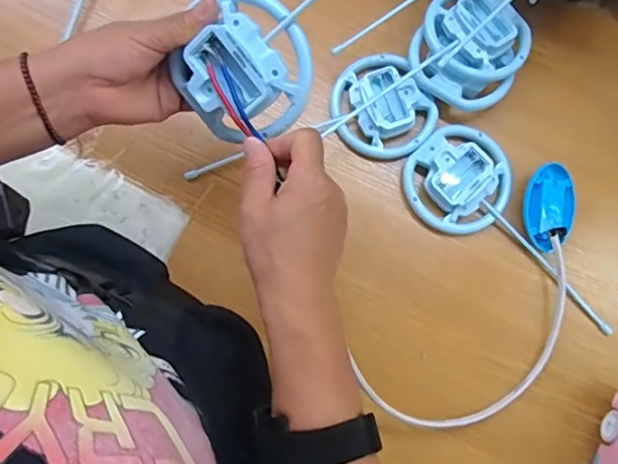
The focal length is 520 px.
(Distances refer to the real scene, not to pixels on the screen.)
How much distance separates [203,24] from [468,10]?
0.884 feet

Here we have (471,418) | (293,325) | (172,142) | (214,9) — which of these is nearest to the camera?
(293,325)

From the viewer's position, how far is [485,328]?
479 mm

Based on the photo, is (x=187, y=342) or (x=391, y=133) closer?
(x=187, y=342)

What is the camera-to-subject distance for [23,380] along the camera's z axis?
16.8cm

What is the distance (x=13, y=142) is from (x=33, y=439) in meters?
0.250

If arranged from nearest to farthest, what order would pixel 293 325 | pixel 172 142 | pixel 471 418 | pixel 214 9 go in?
pixel 293 325 → pixel 214 9 → pixel 471 418 → pixel 172 142

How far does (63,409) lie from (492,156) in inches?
16.86

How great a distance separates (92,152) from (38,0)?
0.598 feet

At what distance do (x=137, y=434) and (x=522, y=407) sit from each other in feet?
1.297

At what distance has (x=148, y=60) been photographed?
354 mm

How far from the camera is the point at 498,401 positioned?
46.4 centimetres

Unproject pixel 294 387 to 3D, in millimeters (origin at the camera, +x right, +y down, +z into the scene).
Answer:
(-7, 88, 305)

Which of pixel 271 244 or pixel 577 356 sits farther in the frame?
pixel 577 356

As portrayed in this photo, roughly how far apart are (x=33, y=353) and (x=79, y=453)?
37mm

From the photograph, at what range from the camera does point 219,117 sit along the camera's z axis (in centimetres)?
38.1

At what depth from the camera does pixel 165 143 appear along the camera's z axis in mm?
513

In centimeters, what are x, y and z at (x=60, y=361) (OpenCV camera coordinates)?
(-8.0, 4.1, 17.8)

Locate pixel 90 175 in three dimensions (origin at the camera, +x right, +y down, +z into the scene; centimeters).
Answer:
(-20.8, -5.7, 51.1)

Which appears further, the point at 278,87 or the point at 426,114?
the point at 426,114

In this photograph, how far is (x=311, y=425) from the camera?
30.1 centimetres

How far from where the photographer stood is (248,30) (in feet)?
1.121

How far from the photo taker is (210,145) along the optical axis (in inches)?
19.91
